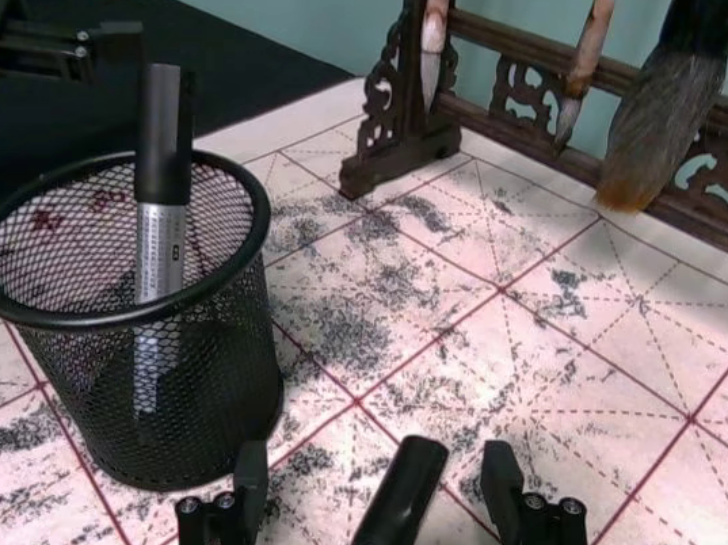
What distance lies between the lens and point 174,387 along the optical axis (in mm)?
160

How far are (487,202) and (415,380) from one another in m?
0.15

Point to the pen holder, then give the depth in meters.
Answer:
[125,357], 0.146 meters

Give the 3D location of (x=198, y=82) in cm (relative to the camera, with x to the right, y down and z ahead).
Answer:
(-14.7, -16.9, 47.4)

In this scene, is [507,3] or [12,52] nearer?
[12,52]

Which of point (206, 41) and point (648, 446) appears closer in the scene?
point (648, 446)

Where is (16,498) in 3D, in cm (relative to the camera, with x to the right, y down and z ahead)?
(-12.8, 8.3, 19.0)

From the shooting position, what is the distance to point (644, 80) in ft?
0.66

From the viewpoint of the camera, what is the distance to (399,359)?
0.24 meters

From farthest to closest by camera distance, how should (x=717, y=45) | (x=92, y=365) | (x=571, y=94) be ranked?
(x=571, y=94), (x=717, y=45), (x=92, y=365)

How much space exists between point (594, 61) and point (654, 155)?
0.05 metres

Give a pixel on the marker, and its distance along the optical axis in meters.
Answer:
(397,496), 0.179 meters

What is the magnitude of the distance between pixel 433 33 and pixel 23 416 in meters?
0.26

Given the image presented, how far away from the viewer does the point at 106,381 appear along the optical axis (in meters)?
0.15

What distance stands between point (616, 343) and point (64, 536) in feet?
0.80

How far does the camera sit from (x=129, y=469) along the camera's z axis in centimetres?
18.6

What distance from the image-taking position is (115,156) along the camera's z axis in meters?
0.19

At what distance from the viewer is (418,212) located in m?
0.33

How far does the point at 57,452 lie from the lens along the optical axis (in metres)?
0.20
